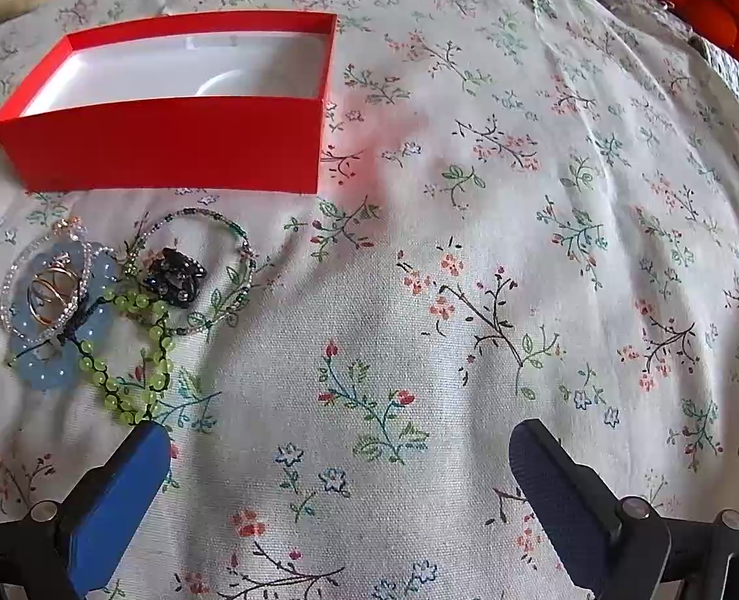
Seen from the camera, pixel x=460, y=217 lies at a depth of 187 millimeters.
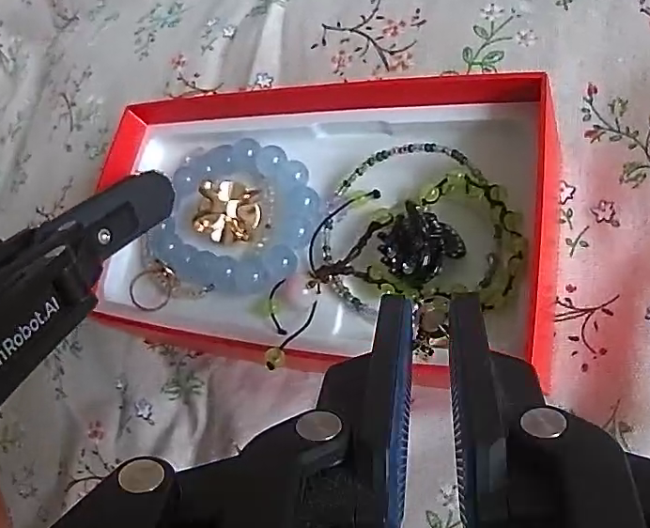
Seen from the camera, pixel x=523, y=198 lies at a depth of 164 millimeters.
